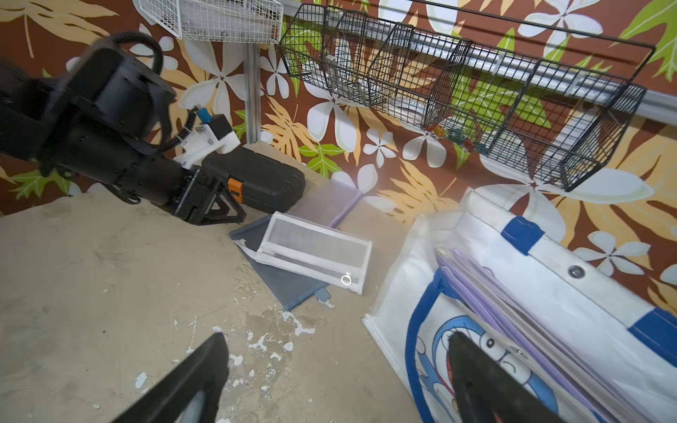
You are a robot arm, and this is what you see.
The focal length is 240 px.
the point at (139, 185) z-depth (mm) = 268
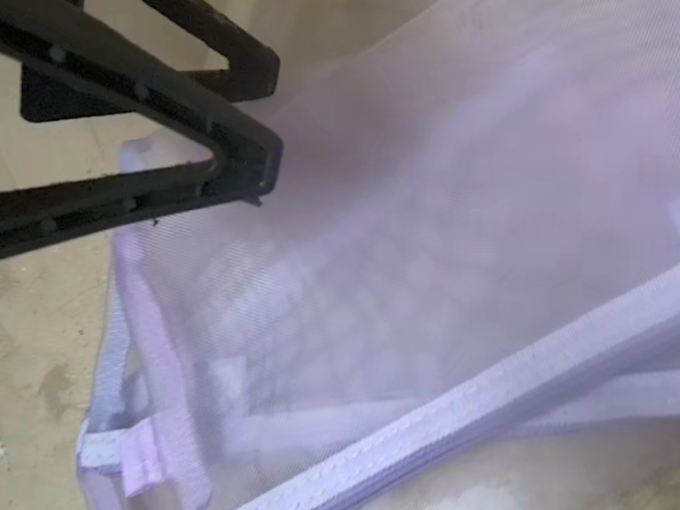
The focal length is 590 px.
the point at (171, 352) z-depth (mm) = 243
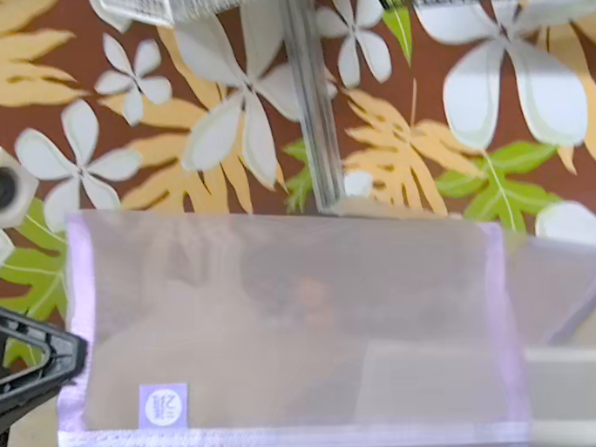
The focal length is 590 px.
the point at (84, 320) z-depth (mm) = 251
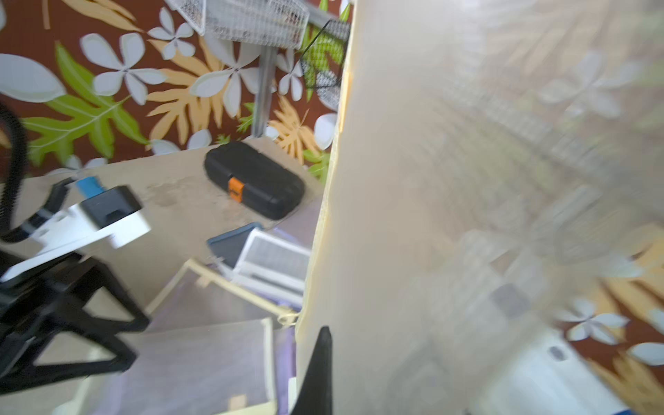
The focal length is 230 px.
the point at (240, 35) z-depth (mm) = 488
